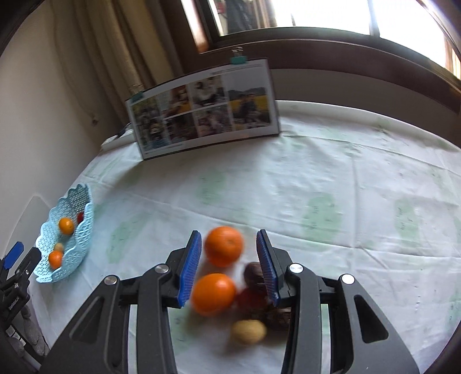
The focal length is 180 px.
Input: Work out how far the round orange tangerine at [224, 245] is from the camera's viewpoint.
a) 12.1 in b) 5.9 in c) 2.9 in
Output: b)
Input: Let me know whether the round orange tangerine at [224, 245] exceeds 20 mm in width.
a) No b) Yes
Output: b)
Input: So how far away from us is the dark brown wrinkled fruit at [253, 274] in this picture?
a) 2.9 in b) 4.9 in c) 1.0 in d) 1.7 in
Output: b)
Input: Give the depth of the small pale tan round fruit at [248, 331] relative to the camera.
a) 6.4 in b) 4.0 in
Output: b)
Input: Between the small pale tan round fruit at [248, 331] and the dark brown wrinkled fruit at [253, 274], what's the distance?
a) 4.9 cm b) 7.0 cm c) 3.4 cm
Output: a)
